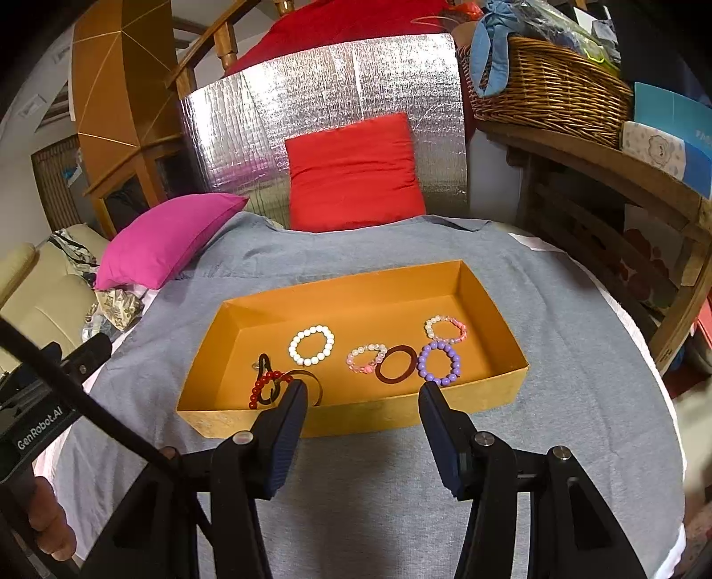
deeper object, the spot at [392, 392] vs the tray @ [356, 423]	spot at [392, 392]
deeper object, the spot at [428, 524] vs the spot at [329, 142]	spot at [329, 142]
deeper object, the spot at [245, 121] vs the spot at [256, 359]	spot at [245, 121]
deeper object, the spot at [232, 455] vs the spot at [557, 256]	spot at [557, 256]
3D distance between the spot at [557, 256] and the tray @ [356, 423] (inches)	19.6
